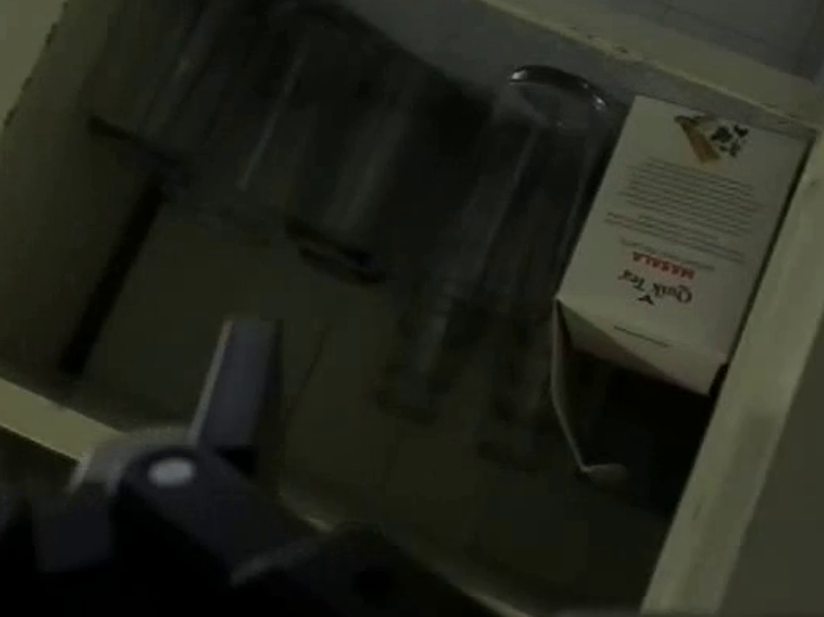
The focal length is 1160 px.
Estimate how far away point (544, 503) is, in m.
0.842
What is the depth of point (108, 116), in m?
0.692
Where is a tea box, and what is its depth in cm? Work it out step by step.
Location: (693, 215)
Endpoints: (629, 364), (721, 118)
Size in the image = sqrt((721 - 629)**2 + (364 - 118)**2) = 263 px
Actual size ~ 14.2 cm
Depth = focal length * actual size / size in the image = 1160 * 14.2 / 263 = 62.6 cm
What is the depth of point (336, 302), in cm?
87.7
